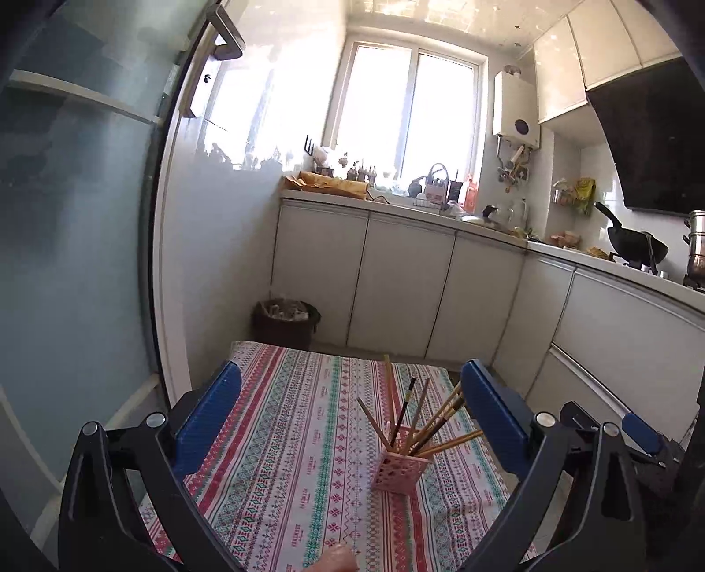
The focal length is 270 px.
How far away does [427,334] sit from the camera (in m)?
1.29

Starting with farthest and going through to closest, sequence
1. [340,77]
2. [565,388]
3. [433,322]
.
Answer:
[340,77] > [433,322] > [565,388]

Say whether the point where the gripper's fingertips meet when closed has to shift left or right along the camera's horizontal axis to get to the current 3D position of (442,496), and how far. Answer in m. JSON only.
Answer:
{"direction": "right", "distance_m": 0.153}

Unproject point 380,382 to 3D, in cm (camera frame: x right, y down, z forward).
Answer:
(7.1, 24.2, 66.6)

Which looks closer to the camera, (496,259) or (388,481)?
(388,481)

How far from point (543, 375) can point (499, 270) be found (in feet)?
1.80

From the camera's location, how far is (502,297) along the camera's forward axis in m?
1.21

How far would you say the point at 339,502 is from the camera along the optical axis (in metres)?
0.32

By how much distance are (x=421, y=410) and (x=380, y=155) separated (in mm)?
1648

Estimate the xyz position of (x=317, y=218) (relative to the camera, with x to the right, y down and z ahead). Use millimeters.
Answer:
(-155, -308, 1162)

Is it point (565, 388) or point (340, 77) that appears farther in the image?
point (340, 77)

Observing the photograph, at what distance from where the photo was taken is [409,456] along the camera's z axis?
12.86 inches

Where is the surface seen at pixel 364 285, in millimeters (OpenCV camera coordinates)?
(55, -10, 1233)

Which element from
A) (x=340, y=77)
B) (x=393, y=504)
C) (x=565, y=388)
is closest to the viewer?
(x=393, y=504)

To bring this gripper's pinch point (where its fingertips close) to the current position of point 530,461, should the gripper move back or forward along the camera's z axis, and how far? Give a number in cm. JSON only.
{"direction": "back", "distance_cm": 7.7}

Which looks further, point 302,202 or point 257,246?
point 302,202

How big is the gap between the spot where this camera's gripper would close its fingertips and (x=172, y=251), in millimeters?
334

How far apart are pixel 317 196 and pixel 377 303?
1.819 feet

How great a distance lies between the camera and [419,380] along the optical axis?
69.6 centimetres

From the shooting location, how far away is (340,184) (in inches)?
54.05

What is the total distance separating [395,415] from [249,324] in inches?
28.35

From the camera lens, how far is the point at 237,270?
2.771 feet

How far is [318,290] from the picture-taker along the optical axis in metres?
1.25

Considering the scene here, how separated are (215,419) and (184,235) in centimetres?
56.5

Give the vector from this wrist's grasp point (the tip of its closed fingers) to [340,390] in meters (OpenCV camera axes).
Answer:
(-0.028, 0.208, 0.478)

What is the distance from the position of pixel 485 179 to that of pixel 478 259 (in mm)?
777

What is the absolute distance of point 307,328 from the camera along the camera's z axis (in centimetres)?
106.0
